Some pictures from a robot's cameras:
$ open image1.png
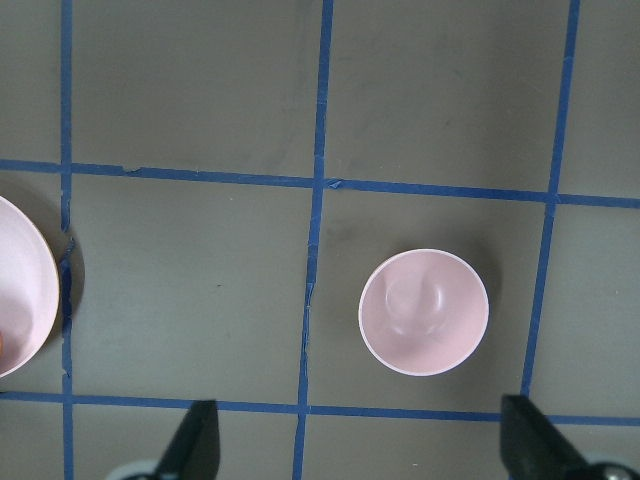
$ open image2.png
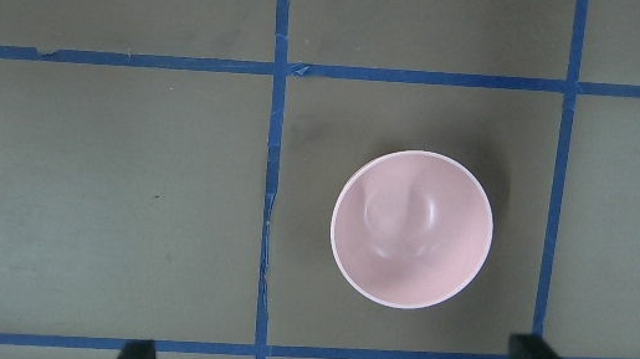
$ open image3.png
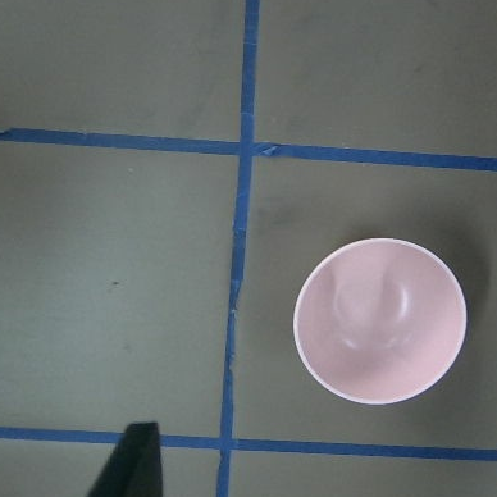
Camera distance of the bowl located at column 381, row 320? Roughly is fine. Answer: 18 inches
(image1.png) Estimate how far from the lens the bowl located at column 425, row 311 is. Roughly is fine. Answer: 19 inches
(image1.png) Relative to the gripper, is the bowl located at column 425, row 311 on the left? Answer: No
